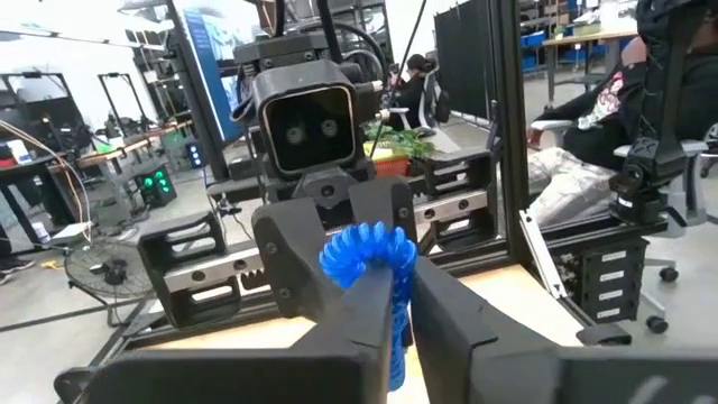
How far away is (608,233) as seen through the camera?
2.146ft

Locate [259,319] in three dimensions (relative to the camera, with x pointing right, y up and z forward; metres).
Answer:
(-0.183, -0.203, 0.650)

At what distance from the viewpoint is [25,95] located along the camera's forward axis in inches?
153.32

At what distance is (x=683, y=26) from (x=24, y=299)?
13.580 ft

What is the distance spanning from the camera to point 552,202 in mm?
1377

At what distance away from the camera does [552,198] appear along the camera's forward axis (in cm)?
139.5

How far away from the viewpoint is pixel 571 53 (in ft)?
15.069

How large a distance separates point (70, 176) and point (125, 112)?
1.287m

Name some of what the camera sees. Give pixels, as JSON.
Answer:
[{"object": "blue coil", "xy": [399, 285]}]

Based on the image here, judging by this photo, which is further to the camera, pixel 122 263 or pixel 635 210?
pixel 122 263

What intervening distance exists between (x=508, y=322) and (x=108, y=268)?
2.668 meters

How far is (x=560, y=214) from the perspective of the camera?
1.355m

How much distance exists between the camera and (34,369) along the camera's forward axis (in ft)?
6.802

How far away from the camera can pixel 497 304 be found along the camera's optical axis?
57.2 cm

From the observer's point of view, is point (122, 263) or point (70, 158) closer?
point (122, 263)

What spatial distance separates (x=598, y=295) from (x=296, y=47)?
721mm

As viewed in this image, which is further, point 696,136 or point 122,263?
point 122,263

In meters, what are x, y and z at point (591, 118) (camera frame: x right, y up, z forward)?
(0.909, 0.346, 1.424)
